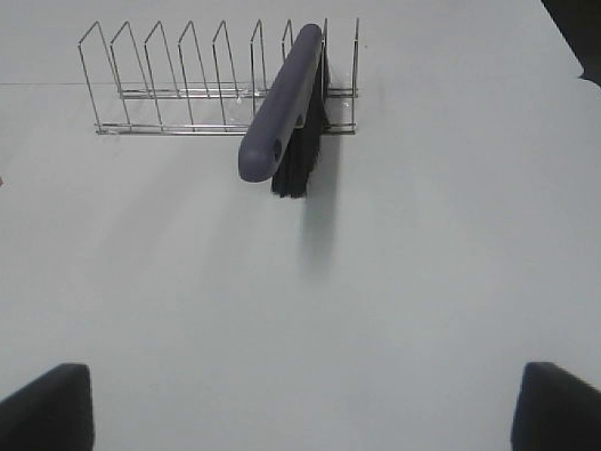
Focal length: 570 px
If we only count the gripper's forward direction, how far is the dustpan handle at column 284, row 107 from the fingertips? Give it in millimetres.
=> Estimated 365 millimetres.
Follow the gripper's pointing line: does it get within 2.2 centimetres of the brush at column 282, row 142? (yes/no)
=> Yes
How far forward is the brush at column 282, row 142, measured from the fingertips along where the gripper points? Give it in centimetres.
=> Approximately 32.9 centimetres.
